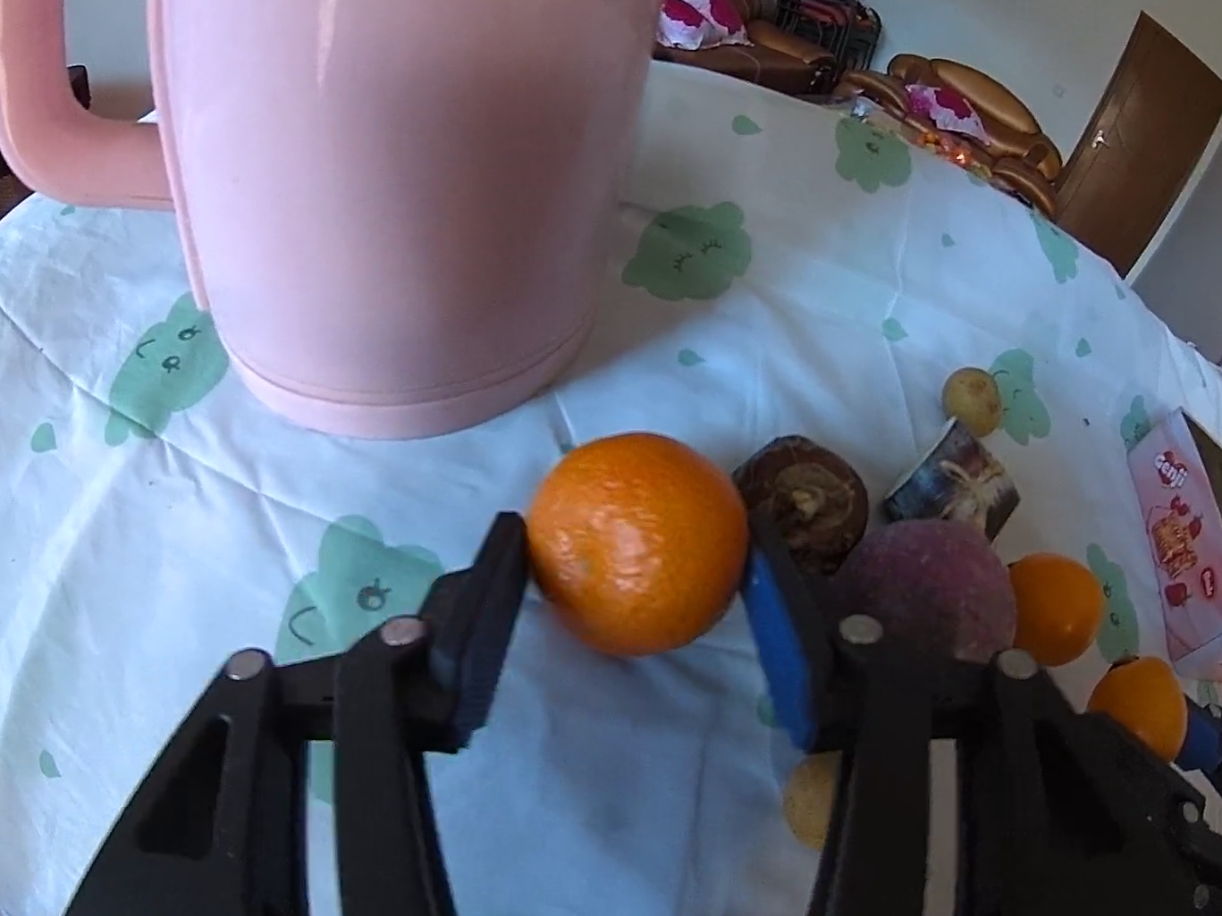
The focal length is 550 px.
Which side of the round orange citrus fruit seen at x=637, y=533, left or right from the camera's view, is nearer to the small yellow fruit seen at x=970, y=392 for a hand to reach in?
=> right
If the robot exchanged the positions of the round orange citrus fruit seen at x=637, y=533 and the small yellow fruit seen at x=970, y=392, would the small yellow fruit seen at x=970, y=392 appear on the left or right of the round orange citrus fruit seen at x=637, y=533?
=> left
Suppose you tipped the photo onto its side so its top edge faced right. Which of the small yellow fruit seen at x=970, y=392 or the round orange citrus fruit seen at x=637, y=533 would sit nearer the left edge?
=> the round orange citrus fruit
